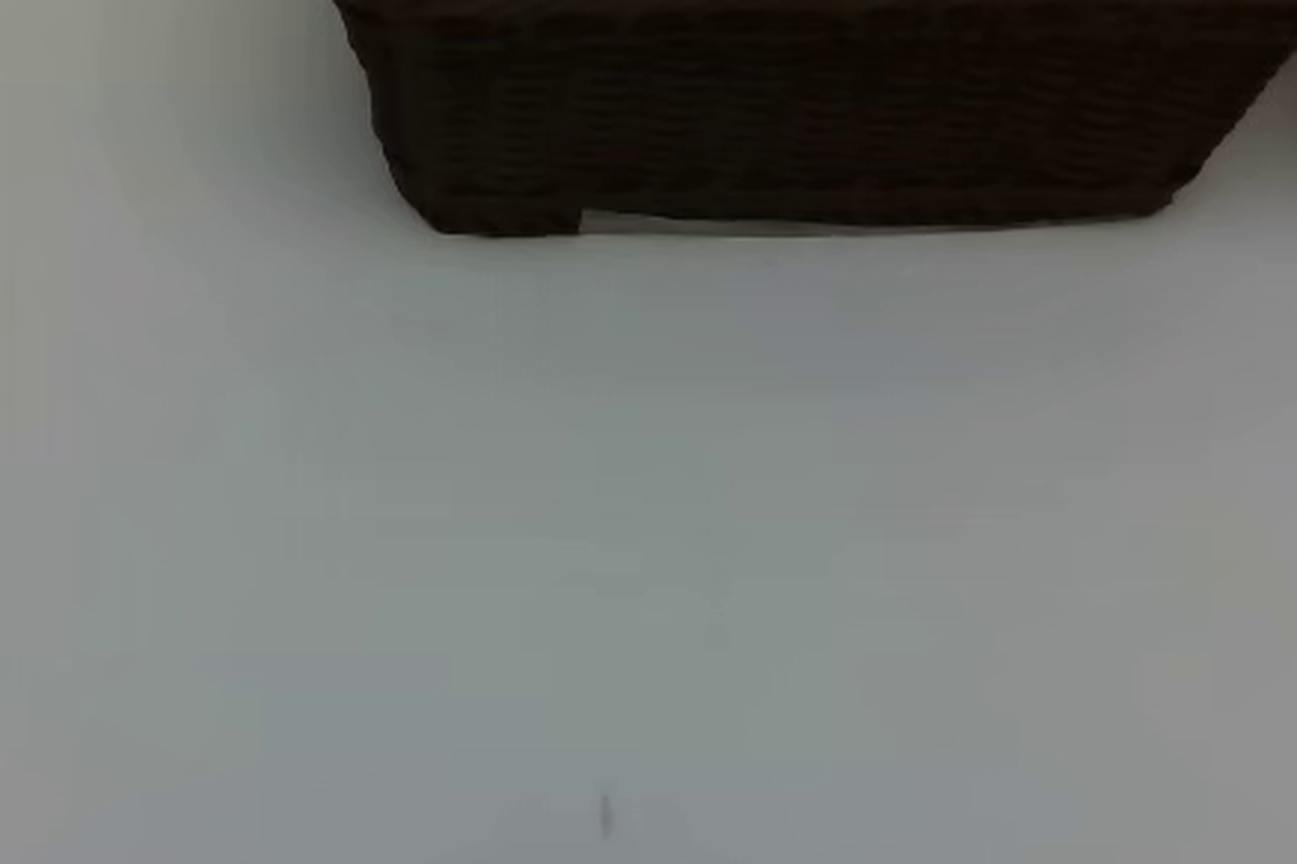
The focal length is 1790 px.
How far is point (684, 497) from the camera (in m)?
0.47
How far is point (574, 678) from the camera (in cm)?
43.0
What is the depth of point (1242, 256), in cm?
53.3
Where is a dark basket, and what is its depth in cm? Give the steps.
Pixel: (811, 102)
Endpoints: (360, 65), (1280, 65)
Span in the image = 1280 - 360 = 920 px
Physical span ≈ 24.3 cm
Distance from the camera = focal length × physical span / span in the image = 1790 × 24.3 / 920 = 47.3 cm
